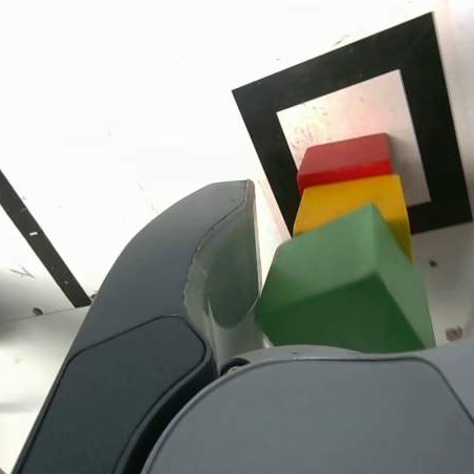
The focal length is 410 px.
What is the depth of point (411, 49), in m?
0.183
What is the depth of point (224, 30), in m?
0.197
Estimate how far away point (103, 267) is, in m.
0.293
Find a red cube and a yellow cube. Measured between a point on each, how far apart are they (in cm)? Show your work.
Red cube: pixel (354, 158), depth ≈ 18.1 cm
Yellow cube: pixel (327, 201), depth ≈ 16.5 cm
Difference across the image ≈ 2.5 cm
Depth difference = 18.1 − 16.5 = 1.6 cm
Straight-line distance = √(difference across the image² + depth difference²) = √(2.5² + 1.6²) = 3.0 cm
